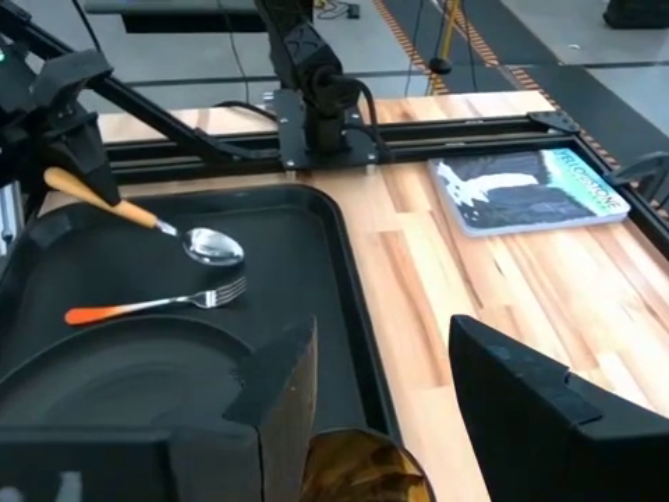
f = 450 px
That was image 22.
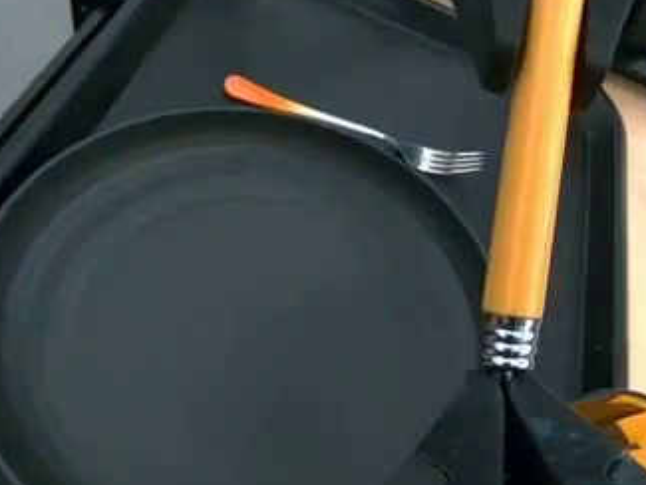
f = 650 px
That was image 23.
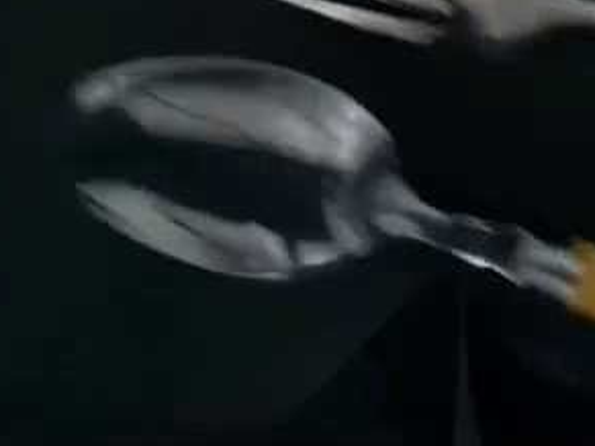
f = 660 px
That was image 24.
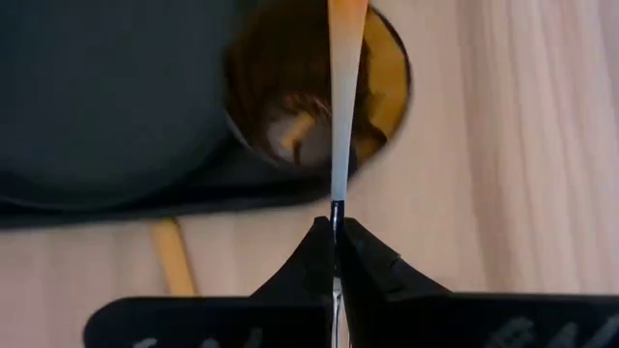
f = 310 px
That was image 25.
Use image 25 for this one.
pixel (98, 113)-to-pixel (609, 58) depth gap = 5.9cm
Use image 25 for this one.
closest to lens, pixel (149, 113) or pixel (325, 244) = pixel (325, 244)
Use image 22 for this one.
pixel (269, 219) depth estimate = 54.9cm
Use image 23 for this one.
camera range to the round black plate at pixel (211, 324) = 32.9cm
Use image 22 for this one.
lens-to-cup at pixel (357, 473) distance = 27.6cm
